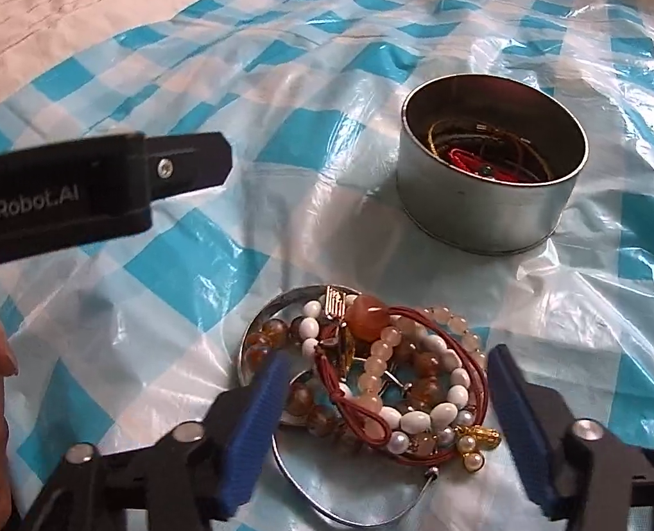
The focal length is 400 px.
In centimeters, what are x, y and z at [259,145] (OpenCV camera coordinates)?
(-4.6, -7.8, 24.8)

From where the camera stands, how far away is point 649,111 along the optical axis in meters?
0.203

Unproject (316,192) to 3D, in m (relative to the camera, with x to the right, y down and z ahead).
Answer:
(-0.006, -0.039, 0.211)

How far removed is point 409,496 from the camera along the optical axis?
0.370 feet

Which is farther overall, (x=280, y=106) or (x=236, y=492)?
(x=280, y=106)

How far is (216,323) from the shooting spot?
169mm

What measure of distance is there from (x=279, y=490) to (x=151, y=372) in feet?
0.215

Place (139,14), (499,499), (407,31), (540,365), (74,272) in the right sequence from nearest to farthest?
(499,499) < (540,365) < (74,272) < (407,31) < (139,14)

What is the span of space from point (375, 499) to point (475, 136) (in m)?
0.197

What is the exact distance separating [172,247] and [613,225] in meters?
0.230

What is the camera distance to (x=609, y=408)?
0.372 ft

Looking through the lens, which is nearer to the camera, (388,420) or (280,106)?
(388,420)

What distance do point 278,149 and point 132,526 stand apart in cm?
21.3

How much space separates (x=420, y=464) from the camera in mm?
116

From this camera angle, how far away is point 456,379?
136 millimetres

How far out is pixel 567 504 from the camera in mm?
55

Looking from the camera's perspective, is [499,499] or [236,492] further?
[499,499]

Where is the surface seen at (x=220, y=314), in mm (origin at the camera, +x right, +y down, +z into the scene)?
(-49, 22, 174)

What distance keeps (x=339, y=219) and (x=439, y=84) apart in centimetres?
9.6

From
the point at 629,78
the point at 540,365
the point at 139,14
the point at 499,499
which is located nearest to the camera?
the point at 499,499

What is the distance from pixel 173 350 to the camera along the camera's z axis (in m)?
0.151

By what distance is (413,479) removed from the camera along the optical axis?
11.7 centimetres

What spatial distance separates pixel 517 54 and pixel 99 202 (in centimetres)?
34.7
